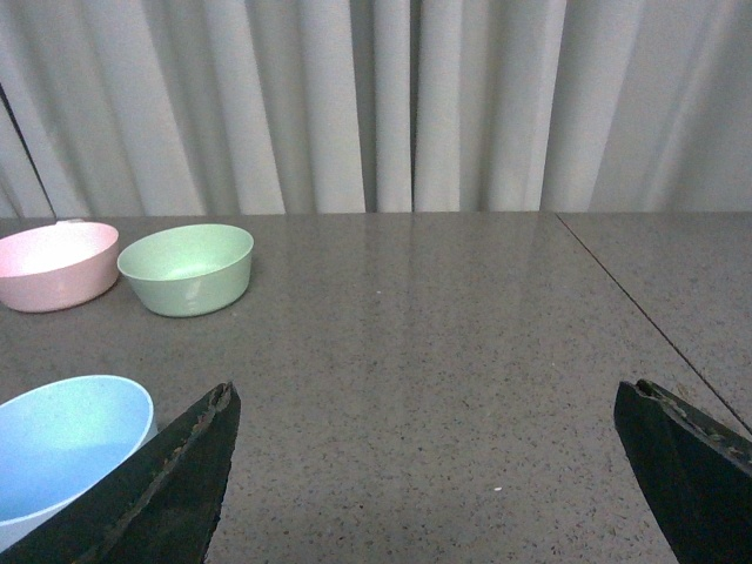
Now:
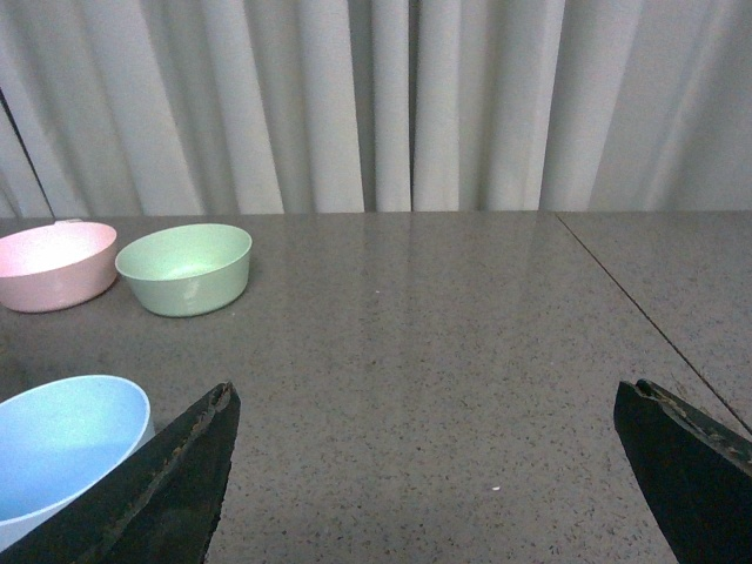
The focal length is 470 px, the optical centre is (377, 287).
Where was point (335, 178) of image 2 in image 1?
[336, 178]
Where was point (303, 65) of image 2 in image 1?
[305, 65]
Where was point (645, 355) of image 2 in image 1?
[646, 356]
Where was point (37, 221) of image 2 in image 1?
[38, 221]
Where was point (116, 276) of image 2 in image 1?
[118, 276]
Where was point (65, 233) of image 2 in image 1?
[66, 233]
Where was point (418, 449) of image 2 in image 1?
[420, 449]
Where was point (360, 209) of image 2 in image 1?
[361, 210]
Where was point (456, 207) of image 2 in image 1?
[457, 208]
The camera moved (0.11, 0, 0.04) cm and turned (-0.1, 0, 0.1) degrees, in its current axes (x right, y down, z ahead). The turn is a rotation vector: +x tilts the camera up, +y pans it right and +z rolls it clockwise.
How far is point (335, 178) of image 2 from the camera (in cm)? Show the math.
Match in image 1: (336, 178)
Lens distortion: small
With the camera's turn undone = (336, 178) rotated by (0.1, 0, -0.1) degrees = (336, 177)
Disparity in x = 336 - 335 = 1 px, too small to triangulate
Depth by eye ≈ 61.7 cm
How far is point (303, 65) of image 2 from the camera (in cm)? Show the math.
Match in image 1: (305, 65)
Lens distortion: small
With the camera's turn undone = (305, 65) rotated by (0.1, 0, -0.1) degrees = (305, 64)
Disparity in x = 305 - 303 = 2 px, too small to triangulate
Depth by eye ≈ 55.2 cm
